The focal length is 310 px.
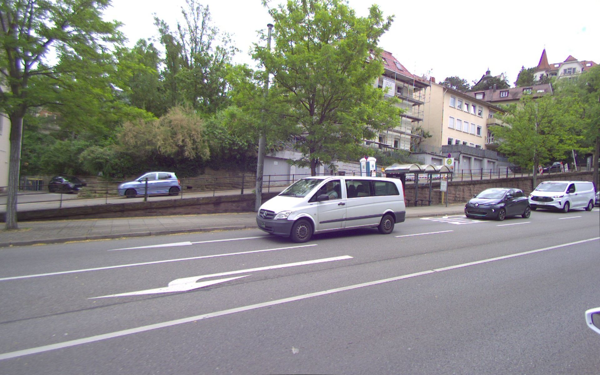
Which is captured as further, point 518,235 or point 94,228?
point 518,235

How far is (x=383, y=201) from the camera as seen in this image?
1031 centimetres

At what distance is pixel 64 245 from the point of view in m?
7.62

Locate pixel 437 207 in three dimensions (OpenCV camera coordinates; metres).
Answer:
(8.02, 1.05, 18.33)

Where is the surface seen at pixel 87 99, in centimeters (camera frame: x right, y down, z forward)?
(-801, -325, 1151)

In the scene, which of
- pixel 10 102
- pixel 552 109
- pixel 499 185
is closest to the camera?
pixel 10 102

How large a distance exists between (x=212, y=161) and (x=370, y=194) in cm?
1619

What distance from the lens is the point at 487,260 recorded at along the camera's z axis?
6.65m

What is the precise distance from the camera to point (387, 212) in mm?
10494

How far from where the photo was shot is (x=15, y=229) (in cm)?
901

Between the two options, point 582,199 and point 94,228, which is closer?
point 94,228

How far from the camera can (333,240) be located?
875 centimetres

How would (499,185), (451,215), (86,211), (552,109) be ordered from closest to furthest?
1. (86,211)
2. (451,215)
3. (552,109)
4. (499,185)

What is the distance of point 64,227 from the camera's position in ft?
30.8

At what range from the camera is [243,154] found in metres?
24.2

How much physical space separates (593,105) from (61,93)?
4246 centimetres

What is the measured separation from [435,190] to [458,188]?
2.95 m

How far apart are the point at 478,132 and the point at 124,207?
165 feet

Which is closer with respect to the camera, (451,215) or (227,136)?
(451,215)

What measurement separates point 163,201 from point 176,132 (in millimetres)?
8529

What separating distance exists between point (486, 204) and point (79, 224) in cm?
1704

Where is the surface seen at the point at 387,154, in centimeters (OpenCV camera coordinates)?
(958, -387, 3472)

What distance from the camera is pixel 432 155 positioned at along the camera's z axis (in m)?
37.8
